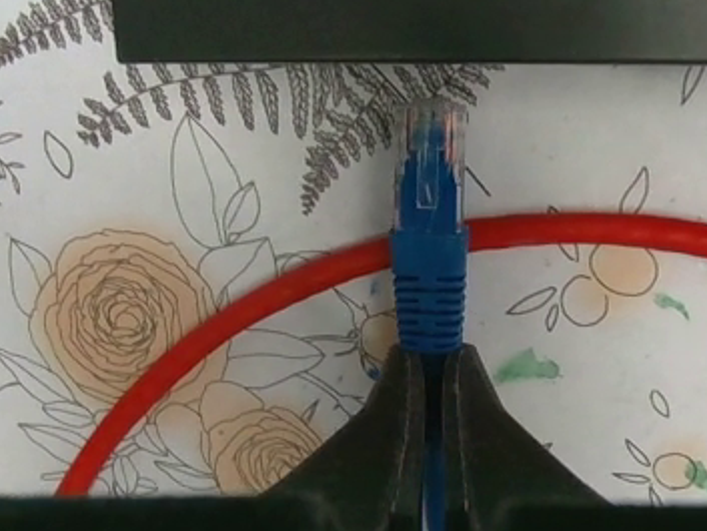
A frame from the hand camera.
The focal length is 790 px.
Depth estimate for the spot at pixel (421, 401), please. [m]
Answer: 0.12 meters
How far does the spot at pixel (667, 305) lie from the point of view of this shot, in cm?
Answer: 14 centimeters
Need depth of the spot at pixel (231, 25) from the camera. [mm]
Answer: 119 millimeters
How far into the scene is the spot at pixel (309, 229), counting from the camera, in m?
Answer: 0.15 meters
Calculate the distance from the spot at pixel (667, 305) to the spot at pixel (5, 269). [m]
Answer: 0.13 meters
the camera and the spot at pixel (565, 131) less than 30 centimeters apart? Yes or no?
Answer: yes
